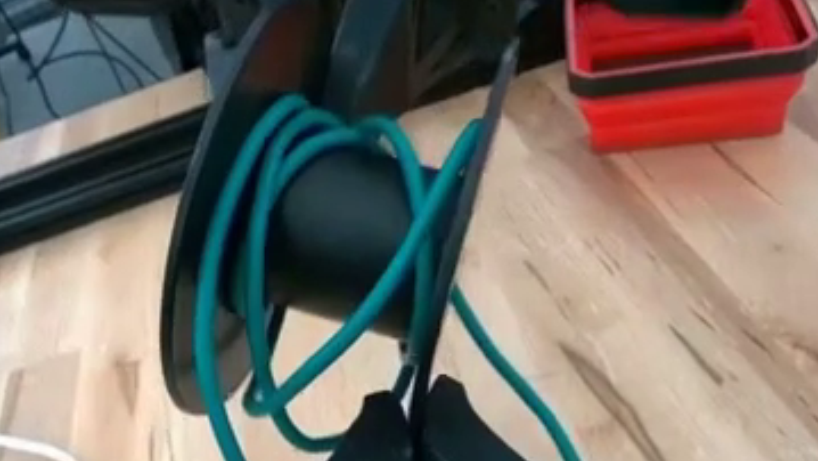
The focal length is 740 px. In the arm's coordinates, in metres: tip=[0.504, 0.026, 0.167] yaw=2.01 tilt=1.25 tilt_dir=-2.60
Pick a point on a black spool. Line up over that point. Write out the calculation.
Black spool: pixel (338, 224)
Going straight down, the gripper lands: below the image
Error right in the image ≈ -0.005 m
Error up in the image ≈ 0.025 m
Image right, in the arm's axes = (cos(yaw), sin(yaw)) = (cos(2.01), sin(2.01)) = (-0.425, 0.905)
Image up, in the arm's axes = (-sin(yaw), cos(yaw)) = (-0.905, -0.425)
Move = error right × image right + error up × image up = -0.005 × (-0.425, 0.905) + 0.025 × (-0.905, -0.425) = (-0.021, -0.015) m
New position = tip + move = (0.504, 0.026) + (-0.021, -0.015) = (0.483, 0.011) m
Distance to move = √((-0.021)² + (-0.015)²) = 0.026 m
Lined up already (within 0.02 m)? 0.026 ≥ 0.02, so no
